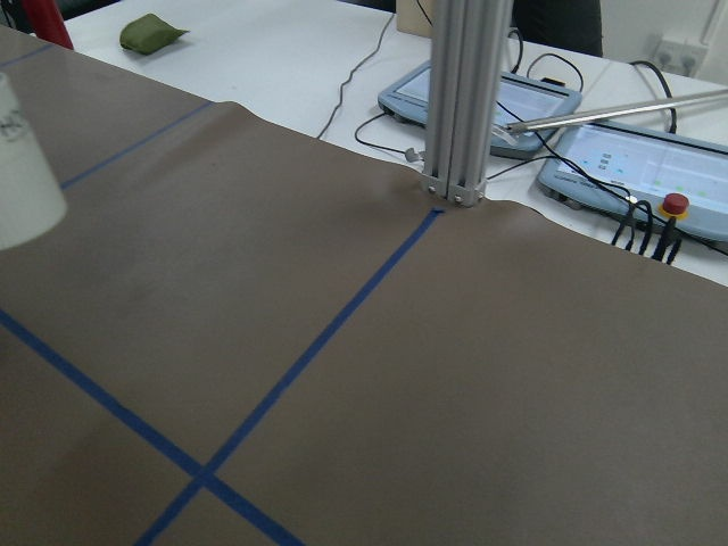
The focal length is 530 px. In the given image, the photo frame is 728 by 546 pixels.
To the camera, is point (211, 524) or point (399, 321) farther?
point (399, 321)

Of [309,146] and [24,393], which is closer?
[24,393]

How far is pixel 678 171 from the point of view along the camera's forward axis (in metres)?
0.74

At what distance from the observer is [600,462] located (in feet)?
1.22

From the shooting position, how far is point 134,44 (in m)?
1.13

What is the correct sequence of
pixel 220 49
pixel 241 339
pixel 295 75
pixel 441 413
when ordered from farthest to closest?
1. pixel 220 49
2. pixel 295 75
3. pixel 241 339
4. pixel 441 413

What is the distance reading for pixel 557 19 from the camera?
1228 millimetres

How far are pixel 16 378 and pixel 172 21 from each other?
1.12 metres

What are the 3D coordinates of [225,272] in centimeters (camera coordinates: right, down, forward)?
(-13.7, 0.1, 51.6)

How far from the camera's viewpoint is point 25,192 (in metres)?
0.39

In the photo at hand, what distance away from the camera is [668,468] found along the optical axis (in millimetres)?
368

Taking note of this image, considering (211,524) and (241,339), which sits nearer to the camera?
(211,524)

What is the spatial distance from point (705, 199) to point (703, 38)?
67.26 inches

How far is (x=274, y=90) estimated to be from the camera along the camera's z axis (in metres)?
1.01

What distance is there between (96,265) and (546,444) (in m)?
0.45

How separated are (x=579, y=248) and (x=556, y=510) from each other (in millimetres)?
270

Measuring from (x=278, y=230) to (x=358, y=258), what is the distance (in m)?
0.10

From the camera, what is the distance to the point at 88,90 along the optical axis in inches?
31.44

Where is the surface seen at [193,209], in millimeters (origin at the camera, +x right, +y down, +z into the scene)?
(-191, -68, 586)

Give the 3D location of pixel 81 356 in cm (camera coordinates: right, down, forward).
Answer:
(-24.1, 7.2, 44.6)

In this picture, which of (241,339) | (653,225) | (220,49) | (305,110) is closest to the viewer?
(241,339)

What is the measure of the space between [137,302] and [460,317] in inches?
11.73

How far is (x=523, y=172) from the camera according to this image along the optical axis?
0.79 metres
